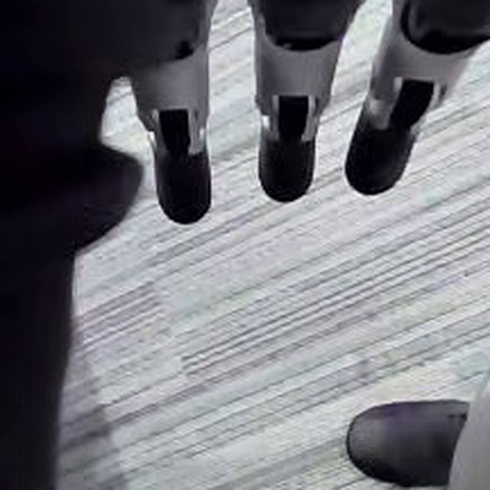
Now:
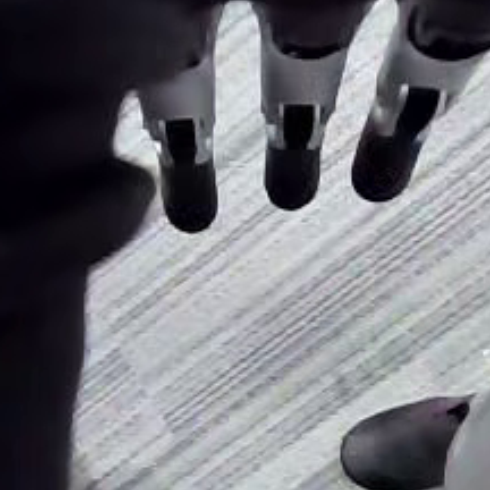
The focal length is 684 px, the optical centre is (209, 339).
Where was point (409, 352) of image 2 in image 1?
[438, 350]
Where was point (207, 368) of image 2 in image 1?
[235, 321]
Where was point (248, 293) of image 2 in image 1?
[292, 257]
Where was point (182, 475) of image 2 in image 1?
[187, 418]
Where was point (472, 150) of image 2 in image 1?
out of view
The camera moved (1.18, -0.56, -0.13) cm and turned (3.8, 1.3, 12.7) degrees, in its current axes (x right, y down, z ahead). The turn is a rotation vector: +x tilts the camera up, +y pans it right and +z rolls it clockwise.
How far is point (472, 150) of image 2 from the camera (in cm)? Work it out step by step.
Same point in image 1: out of view, so can't triangulate
Estimated depth ≈ 62.4 cm
